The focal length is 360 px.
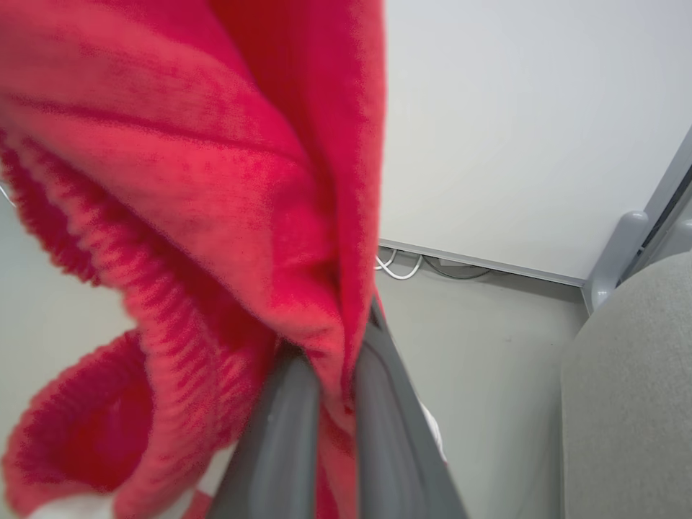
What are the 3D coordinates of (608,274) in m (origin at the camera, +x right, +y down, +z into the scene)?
(0.488, 0.029, 0.649)

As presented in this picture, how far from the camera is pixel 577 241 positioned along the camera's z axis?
0.637 m

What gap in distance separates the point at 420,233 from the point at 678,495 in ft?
1.850

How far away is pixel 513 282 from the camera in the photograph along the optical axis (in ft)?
2.585

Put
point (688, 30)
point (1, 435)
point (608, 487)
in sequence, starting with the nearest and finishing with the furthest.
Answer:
point (608, 487), point (688, 30), point (1, 435)

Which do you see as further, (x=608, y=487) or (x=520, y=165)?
(x=520, y=165)

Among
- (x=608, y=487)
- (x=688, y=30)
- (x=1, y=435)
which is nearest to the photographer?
(x=608, y=487)

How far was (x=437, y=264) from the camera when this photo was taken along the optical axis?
828 mm

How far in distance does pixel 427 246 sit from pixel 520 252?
0.180 meters

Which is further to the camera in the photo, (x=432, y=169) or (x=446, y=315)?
(x=446, y=315)

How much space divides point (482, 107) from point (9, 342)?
38.40 inches

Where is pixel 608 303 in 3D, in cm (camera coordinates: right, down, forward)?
(31.1, 5.3, 41.2)

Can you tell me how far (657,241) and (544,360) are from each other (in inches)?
10.95

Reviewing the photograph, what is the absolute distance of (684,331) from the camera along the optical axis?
0.287 meters

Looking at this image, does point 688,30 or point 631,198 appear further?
point 631,198

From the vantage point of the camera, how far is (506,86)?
52.6 centimetres

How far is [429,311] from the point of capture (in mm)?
722

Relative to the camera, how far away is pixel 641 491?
0.251m

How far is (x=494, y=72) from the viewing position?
520mm

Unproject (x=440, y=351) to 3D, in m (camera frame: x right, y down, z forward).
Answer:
(0.173, 0.170, 0.647)

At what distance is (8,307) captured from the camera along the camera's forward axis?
728 mm

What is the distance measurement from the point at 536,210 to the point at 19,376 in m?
0.976

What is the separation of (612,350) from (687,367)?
95mm
